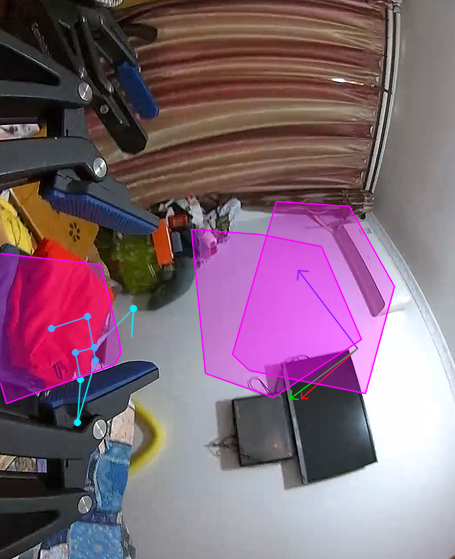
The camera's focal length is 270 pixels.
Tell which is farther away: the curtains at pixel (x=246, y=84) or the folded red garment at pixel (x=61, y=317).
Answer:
curtains
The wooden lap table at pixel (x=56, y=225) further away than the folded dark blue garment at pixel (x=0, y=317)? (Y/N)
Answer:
Y.
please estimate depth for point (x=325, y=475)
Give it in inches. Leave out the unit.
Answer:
41
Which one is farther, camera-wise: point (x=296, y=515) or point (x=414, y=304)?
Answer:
point (x=414, y=304)
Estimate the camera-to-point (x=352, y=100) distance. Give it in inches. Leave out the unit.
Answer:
56
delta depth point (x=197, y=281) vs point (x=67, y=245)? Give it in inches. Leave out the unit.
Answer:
43
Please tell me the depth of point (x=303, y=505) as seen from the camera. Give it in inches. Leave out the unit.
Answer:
39
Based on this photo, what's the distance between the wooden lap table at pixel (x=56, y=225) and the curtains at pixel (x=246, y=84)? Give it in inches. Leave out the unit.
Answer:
52
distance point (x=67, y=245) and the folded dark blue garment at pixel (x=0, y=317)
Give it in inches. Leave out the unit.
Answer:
23
